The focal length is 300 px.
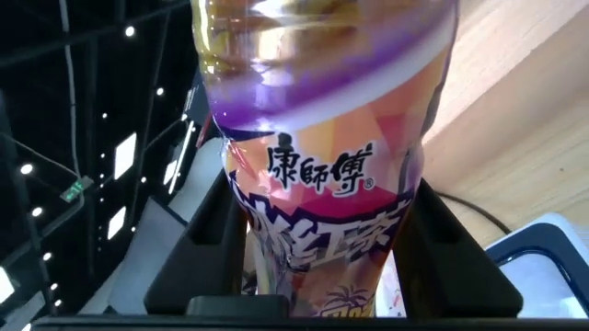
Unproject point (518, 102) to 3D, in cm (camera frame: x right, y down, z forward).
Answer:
(26.7, -7.6, 35.3)

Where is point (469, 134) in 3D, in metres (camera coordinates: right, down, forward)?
(0.234, -0.043, 0.397)

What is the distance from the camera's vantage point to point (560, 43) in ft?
1.009

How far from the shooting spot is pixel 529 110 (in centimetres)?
35.3

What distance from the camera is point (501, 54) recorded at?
33.0 cm

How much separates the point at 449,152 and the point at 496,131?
0.061 m

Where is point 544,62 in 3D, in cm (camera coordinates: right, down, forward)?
(27.0, -11.2, 32.2)

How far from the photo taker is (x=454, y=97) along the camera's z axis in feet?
1.229

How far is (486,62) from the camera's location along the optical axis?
1.113 ft

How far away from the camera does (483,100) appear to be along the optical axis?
366 millimetres

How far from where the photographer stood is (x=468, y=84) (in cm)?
35.9

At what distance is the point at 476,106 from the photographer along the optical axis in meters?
0.372

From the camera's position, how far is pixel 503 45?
1.062 ft
